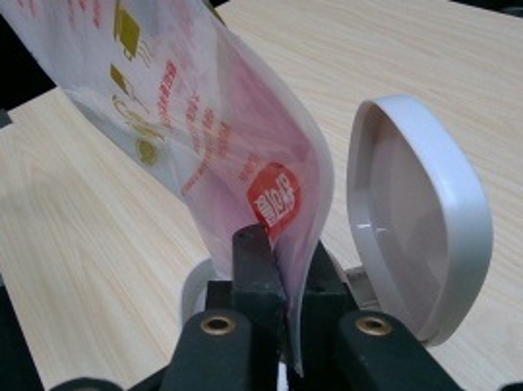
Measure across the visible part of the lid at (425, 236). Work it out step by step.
Actual size ≈ 7.2 cm
Edges: (380, 99), (456, 328)
Apparent size = √((456 − 380)² + (328 − 99)²) = 241 px
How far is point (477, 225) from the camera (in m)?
0.102
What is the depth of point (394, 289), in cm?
17.0
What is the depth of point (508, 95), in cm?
38.9
